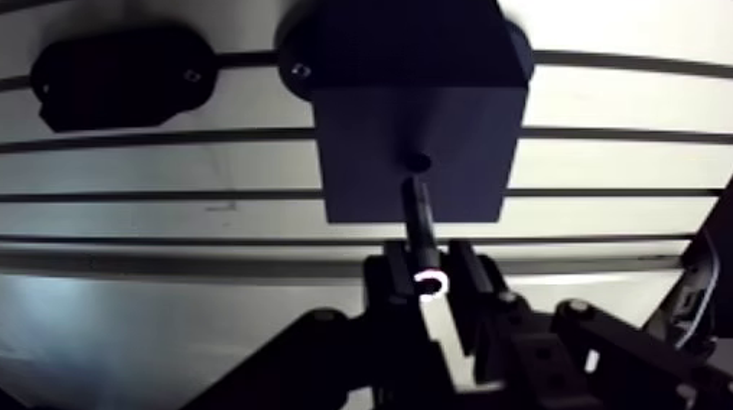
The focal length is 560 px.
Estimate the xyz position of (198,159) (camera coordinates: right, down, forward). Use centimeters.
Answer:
(-9.6, -2.6, 30.8)

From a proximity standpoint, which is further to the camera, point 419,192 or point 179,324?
point 179,324

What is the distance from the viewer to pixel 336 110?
0.620ft

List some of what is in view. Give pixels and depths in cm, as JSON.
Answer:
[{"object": "dark blue block", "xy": [413, 100], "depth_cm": 18.5}]

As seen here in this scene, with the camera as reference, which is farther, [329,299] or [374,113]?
[329,299]

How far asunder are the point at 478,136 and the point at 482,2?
6.2 cm

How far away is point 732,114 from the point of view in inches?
10.68

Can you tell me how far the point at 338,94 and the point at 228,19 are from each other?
8.9 cm

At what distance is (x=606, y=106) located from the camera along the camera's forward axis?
0.272m

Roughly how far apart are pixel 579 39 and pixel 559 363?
187 mm

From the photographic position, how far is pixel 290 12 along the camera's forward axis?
0.236m

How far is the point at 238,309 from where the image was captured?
42.0 cm

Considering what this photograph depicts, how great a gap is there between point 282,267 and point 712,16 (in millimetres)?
316

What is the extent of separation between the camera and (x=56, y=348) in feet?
1.678

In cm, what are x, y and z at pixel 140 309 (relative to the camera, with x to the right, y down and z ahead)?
(-18.7, 8.8, 42.9)

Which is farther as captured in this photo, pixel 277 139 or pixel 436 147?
pixel 277 139

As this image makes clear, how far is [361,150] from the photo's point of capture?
0.668 feet

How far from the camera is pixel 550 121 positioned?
0.927ft
